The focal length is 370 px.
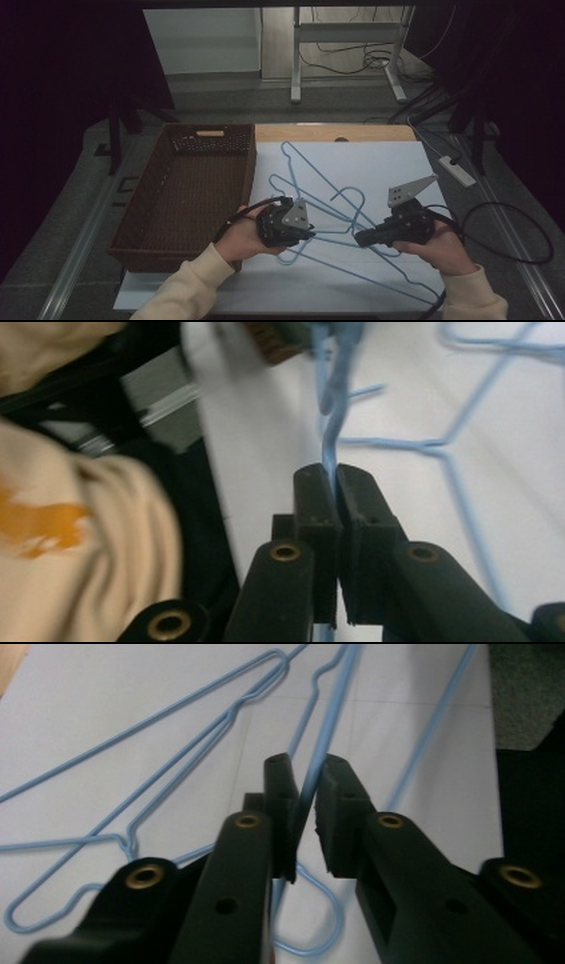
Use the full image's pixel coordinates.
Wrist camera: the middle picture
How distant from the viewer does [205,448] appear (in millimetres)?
455

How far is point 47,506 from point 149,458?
0.466 ft

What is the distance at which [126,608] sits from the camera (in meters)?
0.33

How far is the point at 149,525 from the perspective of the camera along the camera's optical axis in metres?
0.35

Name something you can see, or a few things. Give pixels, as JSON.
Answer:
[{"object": "blue wire", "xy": [332, 436]}]

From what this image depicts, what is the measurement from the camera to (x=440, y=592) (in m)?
0.06

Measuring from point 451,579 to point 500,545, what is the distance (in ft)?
0.61

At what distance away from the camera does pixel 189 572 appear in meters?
0.36

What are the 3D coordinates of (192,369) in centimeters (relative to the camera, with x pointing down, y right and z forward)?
(-12.5, -10.1, 40.8)

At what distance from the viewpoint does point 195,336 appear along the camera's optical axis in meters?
0.43

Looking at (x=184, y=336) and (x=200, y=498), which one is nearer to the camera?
(x=200, y=498)

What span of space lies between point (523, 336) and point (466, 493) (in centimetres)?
14.2

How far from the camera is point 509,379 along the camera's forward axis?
26.2cm

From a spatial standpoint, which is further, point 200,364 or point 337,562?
point 200,364

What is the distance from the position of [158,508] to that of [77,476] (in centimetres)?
8.9

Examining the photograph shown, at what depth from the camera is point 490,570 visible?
21.3 centimetres

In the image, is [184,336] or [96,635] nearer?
[96,635]

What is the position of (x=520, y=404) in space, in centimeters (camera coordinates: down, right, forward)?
(-5.5, 16.9, 25.1)
